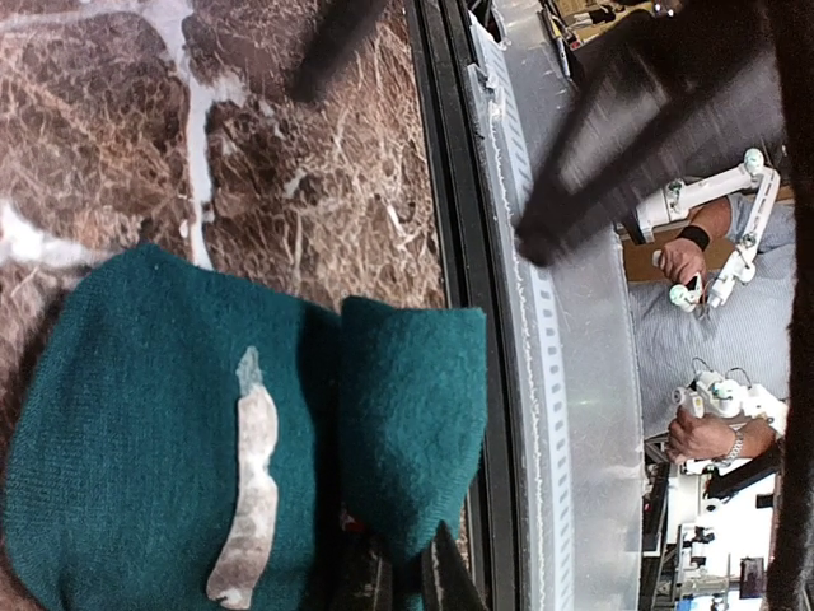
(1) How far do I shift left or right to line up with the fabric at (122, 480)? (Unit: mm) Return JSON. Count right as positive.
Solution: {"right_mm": -44}
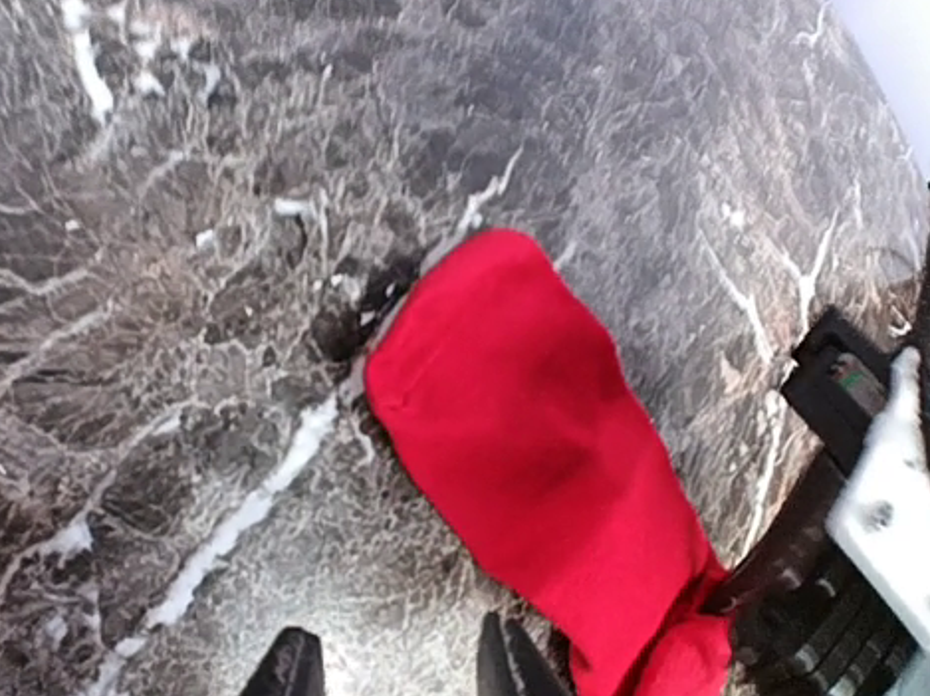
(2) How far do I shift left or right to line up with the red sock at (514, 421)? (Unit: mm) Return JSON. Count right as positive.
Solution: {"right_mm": 31}
